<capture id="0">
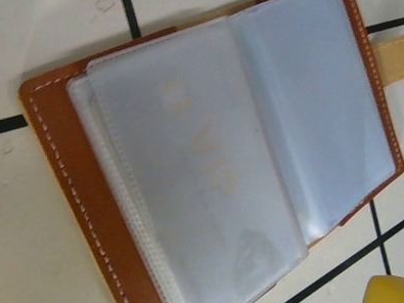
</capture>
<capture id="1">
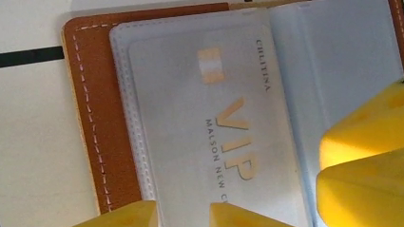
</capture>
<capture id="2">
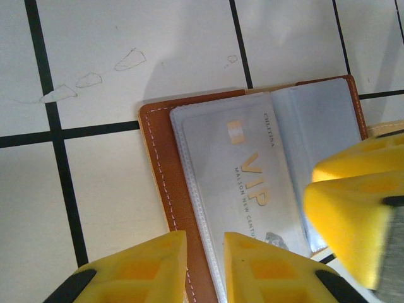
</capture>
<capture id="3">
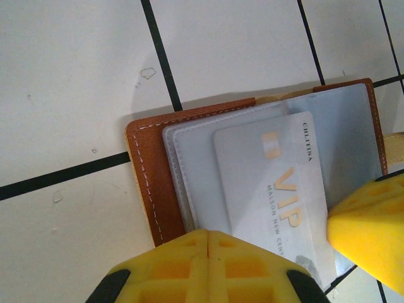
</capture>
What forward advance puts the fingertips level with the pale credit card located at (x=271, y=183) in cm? approximately 2 cm
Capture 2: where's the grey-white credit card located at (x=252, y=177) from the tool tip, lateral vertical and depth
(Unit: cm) right: 2 cm; up: 1 cm; forward: 4 cm
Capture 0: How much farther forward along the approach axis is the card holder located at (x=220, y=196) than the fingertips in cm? approximately 5 cm
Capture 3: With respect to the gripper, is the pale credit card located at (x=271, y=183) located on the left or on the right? right
